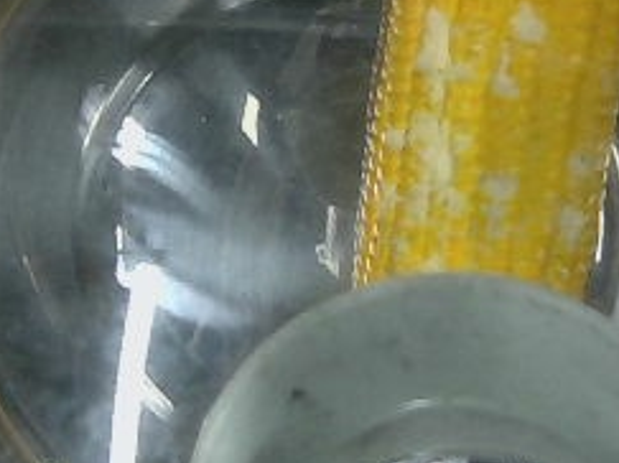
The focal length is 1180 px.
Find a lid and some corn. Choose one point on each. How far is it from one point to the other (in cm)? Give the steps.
Lid: at (14, 161), depth ~ 27.5 cm
Corn: at (513, 21), depth ~ 22.5 cm
Offset in the image plane ~ 11.4 cm
Depth offset = 27.5 - 22.5 = 5.0 cm
Total distance = sqrt(offset in the image plane**2 + depth offset**2) = sqrt(11.4**2 + 5.0**2) = 12.4 cm
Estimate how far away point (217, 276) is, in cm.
29.9
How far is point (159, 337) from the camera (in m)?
0.298
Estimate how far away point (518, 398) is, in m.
0.155
